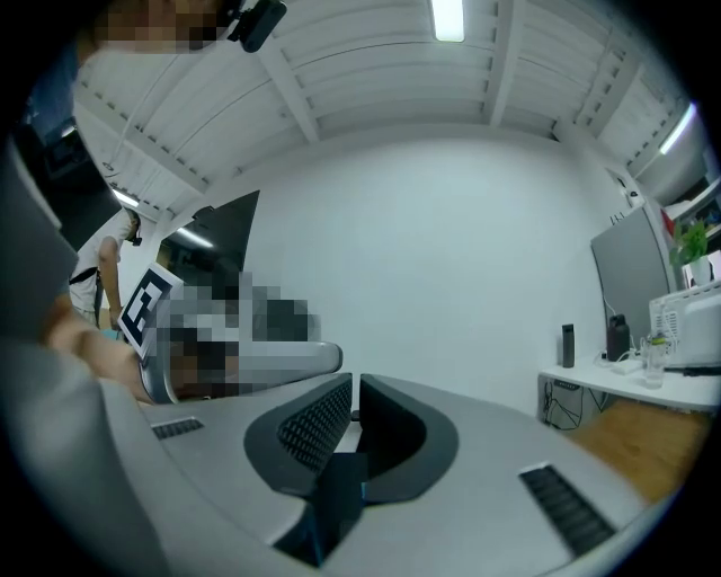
(1) Kindly provide the distance between the spot at (363, 258) and the spot at (252, 237). Give it in centimeters.
Solution: The direct distance between the spot at (363, 258) and the spot at (252, 237) works out to 94.9 cm.
(2) what's the real distance the spot at (358, 363) to the spot at (374, 180)
Give it in centimeters.
Solution: The Euclidean distance from the spot at (358, 363) to the spot at (374, 180) measures 112.8 cm.
(3) Who's farther from the camera here, the spot at (358, 363) or the spot at (252, 237)?
Solution: Between the spot at (358, 363) and the spot at (252, 237), the object deeper in the scene is the spot at (252, 237).
(4) I'd like the distance from the camera to the spot at (326, 206). Give it in centimeters.
Solution: Seen from the camera, the spot at (326, 206) lies at a depth of 108.0 cm.
(5) Could you estimate how far the spot at (363, 258) is from the camera in centimeters?
Solution: The depth of the spot at (363, 258) is 92.6 cm.
(6) How far does the spot at (374, 180) lie from the point of view of this shot in centimeters?
Solution: Measured from the camera, the spot at (374, 180) is 103.5 cm away.
